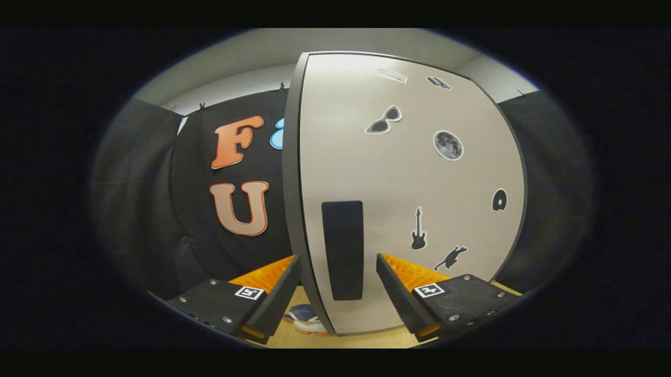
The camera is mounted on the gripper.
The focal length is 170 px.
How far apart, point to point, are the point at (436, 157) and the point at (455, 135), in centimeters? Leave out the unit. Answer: 5.3
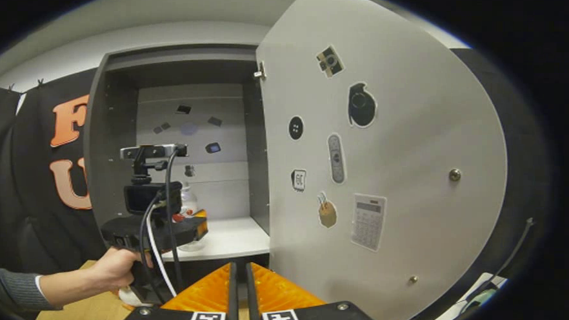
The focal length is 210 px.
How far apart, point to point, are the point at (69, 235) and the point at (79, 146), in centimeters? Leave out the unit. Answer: 39.5
